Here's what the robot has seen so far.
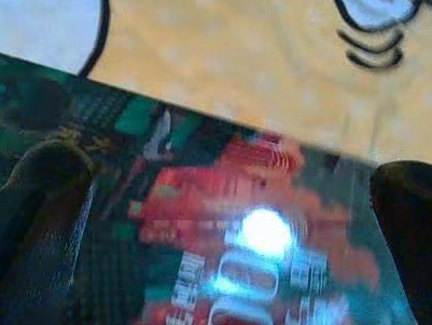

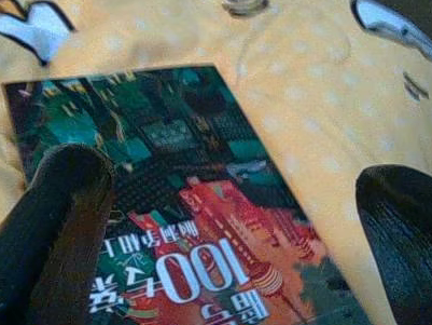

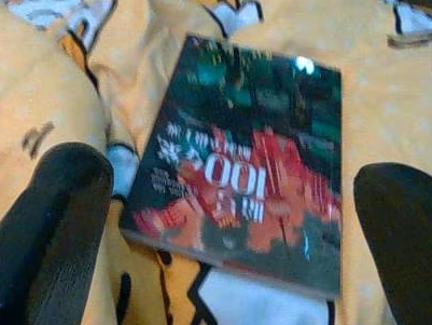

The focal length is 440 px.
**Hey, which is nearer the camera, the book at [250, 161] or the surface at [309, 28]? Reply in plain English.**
The book at [250, 161] is nearer.

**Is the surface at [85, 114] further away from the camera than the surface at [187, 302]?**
Yep

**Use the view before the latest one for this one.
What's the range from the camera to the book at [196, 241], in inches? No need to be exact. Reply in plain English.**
That's 9 inches.

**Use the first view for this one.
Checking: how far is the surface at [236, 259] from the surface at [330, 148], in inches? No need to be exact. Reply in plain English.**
Roughly 3 inches.

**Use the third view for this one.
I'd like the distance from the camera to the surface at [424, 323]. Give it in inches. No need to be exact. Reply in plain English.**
I'd estimate 3 inches.

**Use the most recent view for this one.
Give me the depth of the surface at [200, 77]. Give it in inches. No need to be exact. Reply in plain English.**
Close to 14 inches.

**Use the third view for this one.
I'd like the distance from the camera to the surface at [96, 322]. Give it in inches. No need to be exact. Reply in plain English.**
Around 8 inches.

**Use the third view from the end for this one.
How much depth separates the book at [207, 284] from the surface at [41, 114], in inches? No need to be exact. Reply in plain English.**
Looks like 1 inch.

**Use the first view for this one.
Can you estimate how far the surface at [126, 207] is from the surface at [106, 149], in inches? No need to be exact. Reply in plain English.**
Around 1 inch, point to point.

